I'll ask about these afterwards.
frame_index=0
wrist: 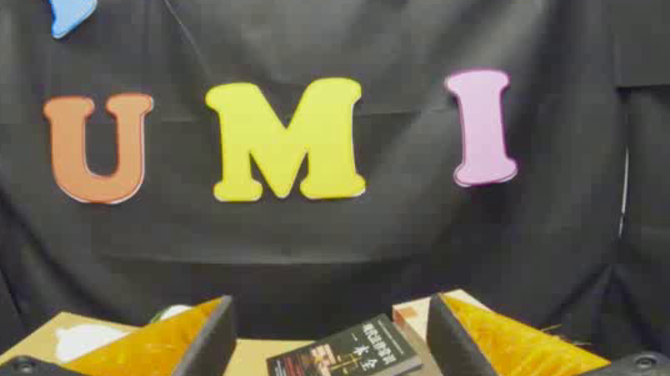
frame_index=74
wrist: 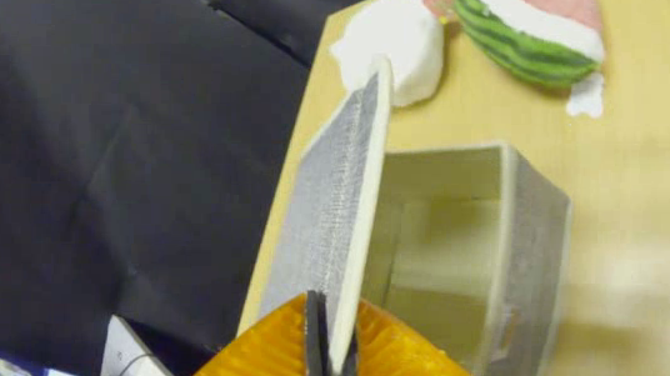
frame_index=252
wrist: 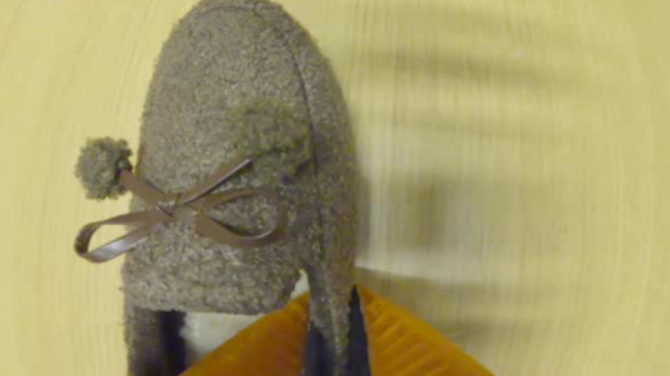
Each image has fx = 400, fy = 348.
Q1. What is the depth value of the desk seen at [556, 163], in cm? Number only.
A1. 17.5

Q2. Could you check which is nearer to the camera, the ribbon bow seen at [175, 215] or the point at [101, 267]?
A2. ribbon bow seen at [175, 215]

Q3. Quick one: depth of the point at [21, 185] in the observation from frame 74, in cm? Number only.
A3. 78.0

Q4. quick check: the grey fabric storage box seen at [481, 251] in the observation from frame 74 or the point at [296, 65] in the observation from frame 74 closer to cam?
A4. grey fabric storage box seen at [481, 251] in the observation from frame 74

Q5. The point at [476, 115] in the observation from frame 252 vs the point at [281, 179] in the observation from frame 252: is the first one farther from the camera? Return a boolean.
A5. true

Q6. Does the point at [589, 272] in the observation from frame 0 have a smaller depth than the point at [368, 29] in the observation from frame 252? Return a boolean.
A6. false

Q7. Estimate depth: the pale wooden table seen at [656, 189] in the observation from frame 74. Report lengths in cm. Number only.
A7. 26.6

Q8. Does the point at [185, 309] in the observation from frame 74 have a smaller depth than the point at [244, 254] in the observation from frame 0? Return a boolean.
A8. false

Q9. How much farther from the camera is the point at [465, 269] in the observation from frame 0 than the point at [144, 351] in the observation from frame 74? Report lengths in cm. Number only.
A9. 15.5

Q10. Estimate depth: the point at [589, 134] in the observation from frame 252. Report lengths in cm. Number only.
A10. 17.6

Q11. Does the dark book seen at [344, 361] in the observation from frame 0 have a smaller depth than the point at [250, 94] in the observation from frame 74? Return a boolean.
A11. true

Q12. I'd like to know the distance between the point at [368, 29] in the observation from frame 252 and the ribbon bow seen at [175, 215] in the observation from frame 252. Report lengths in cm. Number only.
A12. 13.7

